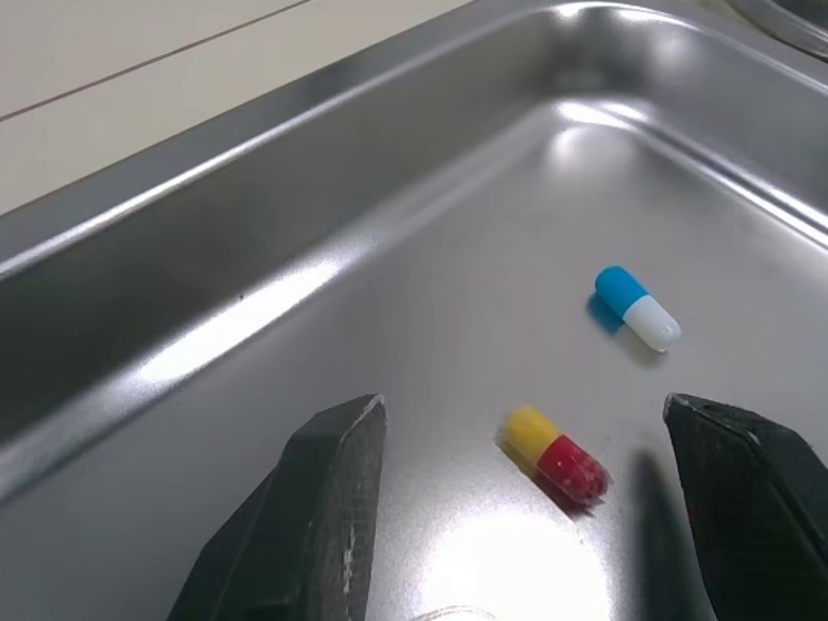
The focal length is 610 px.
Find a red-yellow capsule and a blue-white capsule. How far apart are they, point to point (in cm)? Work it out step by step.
Red-yellow capsule: pixel (531, 436), depth ≈ 10.0 cm
Blue-white capsule: pixel (626, 298), depth ≈ 11.7 cm
Offset across the image ≈ 3.2 cm
Depth offset = 11.7 - 10.0 = 1.7 cm
Total distance = sqrt(offset across the image^2 + depth offset^2) = sqrt(3.2^2 + 1.7^2) = 3.6 cm
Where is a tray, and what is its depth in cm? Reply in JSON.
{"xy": [394, 229], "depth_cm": 13.7}
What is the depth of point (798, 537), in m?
0.064
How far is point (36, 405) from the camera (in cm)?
9.8
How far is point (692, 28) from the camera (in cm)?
14.9
